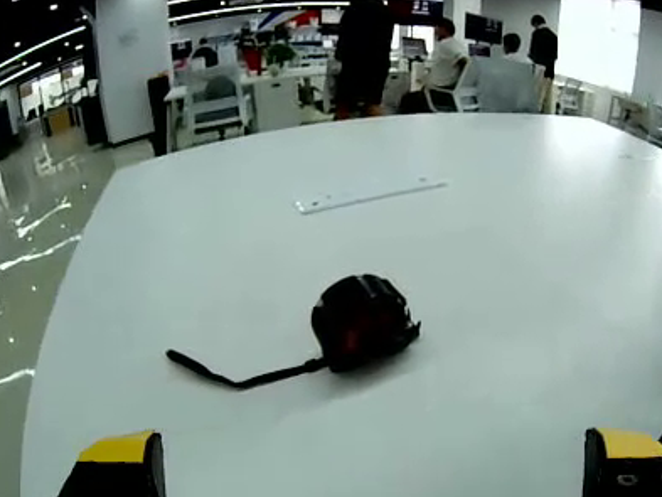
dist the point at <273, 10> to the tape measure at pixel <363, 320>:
724 centimetres
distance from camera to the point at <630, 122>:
352 centimetres
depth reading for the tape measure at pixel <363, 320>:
30 centimetres
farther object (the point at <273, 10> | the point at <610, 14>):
The point at <273, 10>
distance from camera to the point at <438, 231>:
53 centimetres
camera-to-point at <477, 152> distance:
85 centimetres
